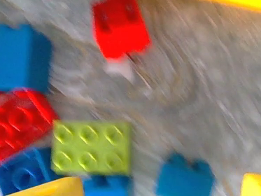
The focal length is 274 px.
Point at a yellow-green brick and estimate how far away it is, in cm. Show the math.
Pixel: (90, 146)
Edge pixels: (52, 147), (131, 149)
Size in the image = √((131 − 52)² + (149 − 147)²) = 79 px
Actual size ≈ 5.0 cm
Distance = focal length × actual size / size in the image = 274 × 5.0 / 79 = 17.3 cm
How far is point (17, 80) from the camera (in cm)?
17.0
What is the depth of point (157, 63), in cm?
19.6
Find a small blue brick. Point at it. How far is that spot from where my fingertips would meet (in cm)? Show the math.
Where the fingertips would meet: at (162, 189), depth ≈ 9.3 cm
Small blue brick: at (184, 180), depth ≈ 15.3 cm
Ahead = object depth − fingertip depth = 15.3 − 9.3 = 6.0 cm
Right of the fingertips ≈ 1.3 cm
Down from the fingertips ≈ 1.8 cm
Distance = √(ahead² + right² + down²) = √(6.0² + 1.3² + 1.8²) = 6.4 cm
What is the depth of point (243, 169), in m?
0.182
